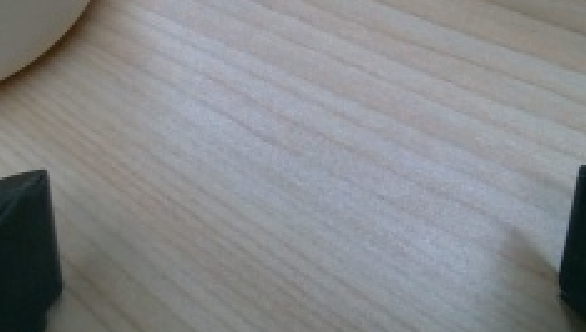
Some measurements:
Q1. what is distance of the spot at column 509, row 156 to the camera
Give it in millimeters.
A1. 116 millimeters from the camera.

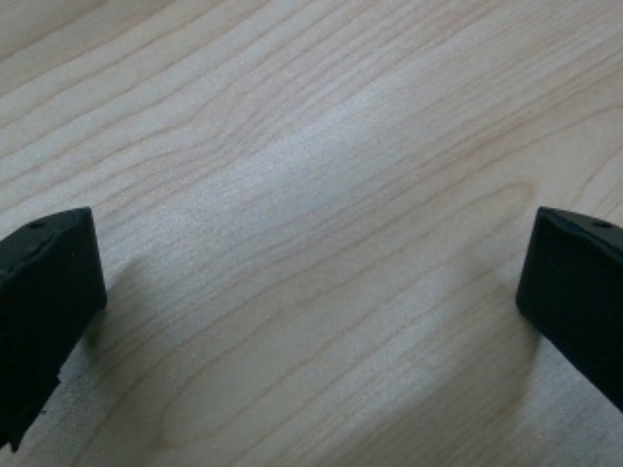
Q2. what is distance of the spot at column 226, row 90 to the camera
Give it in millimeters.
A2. 119 millimeters from the camera.

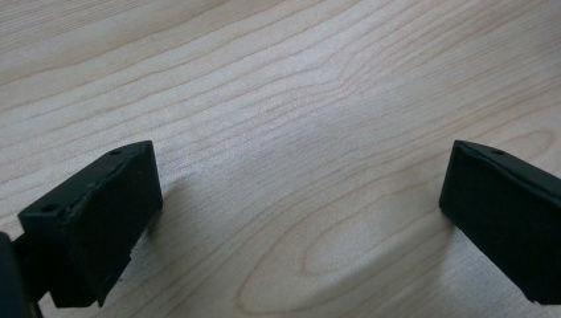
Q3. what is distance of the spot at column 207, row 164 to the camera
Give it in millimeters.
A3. 102 millimeters from the camera.

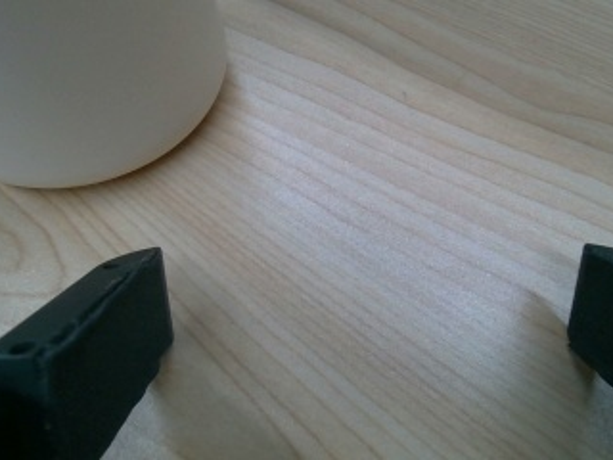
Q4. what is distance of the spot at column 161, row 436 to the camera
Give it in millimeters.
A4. 92 millimeters from the camera.

